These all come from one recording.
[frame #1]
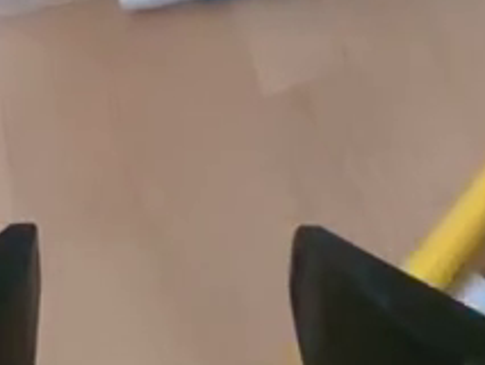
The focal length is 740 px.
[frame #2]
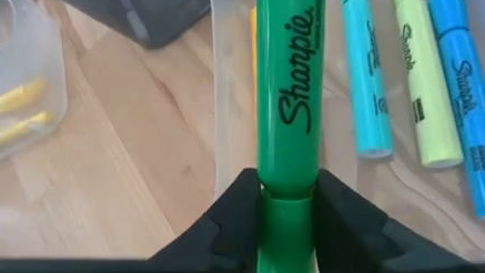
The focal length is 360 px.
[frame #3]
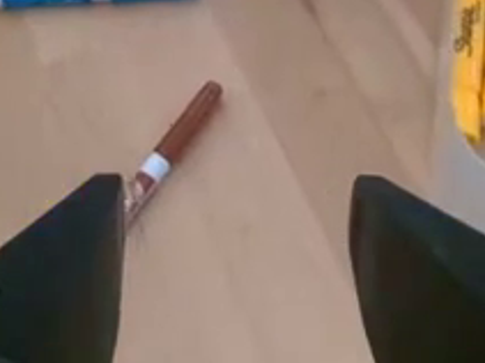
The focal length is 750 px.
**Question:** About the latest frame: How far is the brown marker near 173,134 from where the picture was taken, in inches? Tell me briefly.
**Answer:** The brown marker near 173,134 sits about 13.8 inches away.

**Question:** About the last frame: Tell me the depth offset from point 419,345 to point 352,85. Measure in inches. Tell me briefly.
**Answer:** Point 352,85 sits 11.0 inches further back.

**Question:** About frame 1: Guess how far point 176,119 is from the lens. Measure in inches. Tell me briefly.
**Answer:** 9.3 inches from the camera.

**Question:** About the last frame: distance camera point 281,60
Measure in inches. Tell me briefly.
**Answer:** It's roughly 14.8 inches from the lens.

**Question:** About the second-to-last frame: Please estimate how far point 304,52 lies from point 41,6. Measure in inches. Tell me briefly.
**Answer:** The distance is about 14.4 inches.

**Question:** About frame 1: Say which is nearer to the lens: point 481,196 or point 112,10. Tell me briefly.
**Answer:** Point 481,196, by the look of it.

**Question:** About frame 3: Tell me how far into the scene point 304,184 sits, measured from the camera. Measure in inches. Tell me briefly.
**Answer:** It's roughly 13.7 inches from the lens.

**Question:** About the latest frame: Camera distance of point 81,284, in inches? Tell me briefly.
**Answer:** Around 2.9 inches.

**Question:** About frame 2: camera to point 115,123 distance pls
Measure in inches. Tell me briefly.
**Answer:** That's 11.0 inches.

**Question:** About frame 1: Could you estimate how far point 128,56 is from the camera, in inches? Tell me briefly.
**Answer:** 9.9 inches from the camera.

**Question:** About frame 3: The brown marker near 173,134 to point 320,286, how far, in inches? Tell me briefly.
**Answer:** Just about 3.7 inches.

